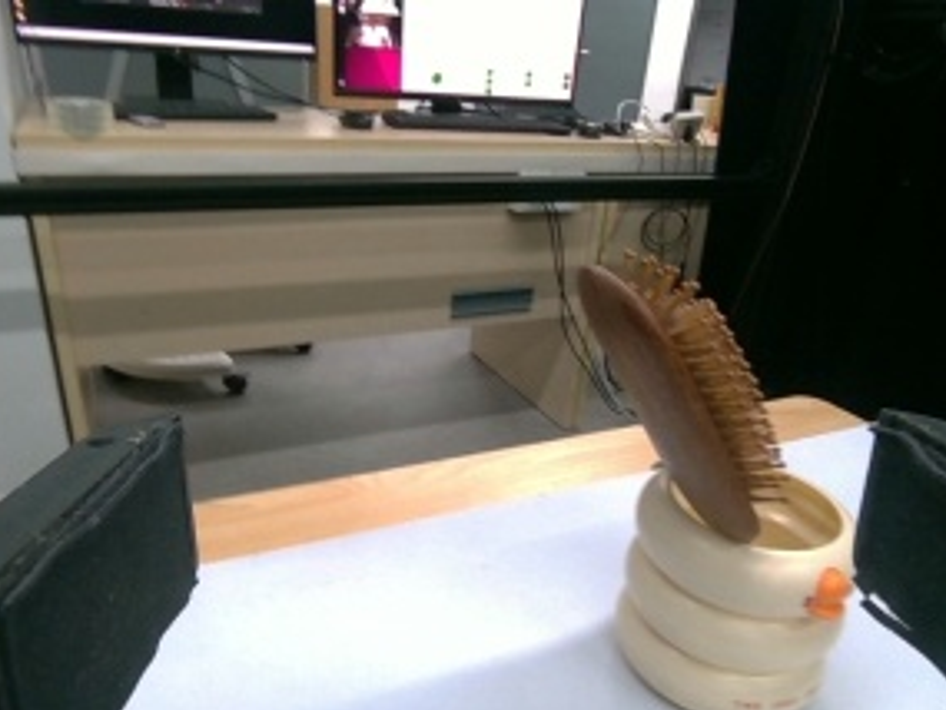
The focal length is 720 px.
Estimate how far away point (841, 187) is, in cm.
141.2
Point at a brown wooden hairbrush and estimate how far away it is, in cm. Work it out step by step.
Pixel: (662, 326)
Endpoints: (642, 417), (745, 362)
Size in the image = √((745 - 642)² + (417 - 362)²) = 117 px
Real size ≈ 4.4 cm
Depth = focal length · real size / size in the image = 720 · 4.4 / 117 = 27.1 cm
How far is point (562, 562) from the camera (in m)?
0.450
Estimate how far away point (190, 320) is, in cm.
141.8
